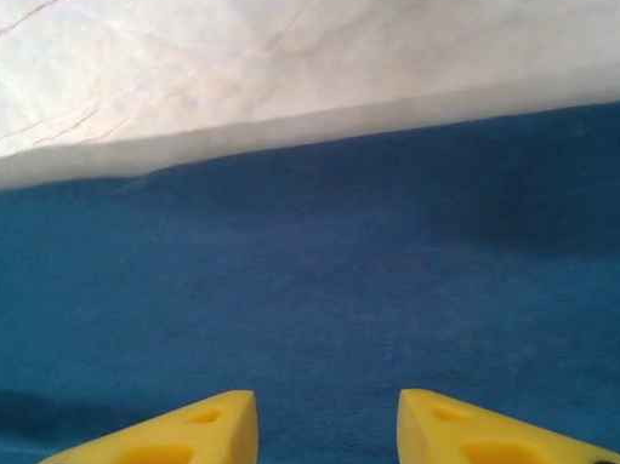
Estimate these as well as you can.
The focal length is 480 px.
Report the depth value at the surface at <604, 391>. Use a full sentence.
Along the camera's viewing axis, the surface at <604, 391> is 4.9 inches out.
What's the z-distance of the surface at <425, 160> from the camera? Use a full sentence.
From the viewpoint of this photo, the surface at <425, 160> is 4.6 inches away.
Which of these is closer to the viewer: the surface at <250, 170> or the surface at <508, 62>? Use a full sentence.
For the surface at <250, 170> versus the surface at <508, 62>, closer to the camera is the surface at <508, 62>.
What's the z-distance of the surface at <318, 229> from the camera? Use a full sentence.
The estimated depth of the surface at <318, 229> from the camera is 5.2 inches.
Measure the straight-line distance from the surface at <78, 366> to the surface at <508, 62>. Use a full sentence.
Measured point to point, the surface at <78, 366> and the surface at <508, 62> are 7.0 inches apart.
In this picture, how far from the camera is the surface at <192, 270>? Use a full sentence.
Relative to the camera, the surface at <192, 270> sits at a depth of 5.9 inches.
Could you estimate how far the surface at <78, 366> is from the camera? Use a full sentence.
Seen from the camera, the surface at <78, 366> lies at a depth of 7.2 inches.
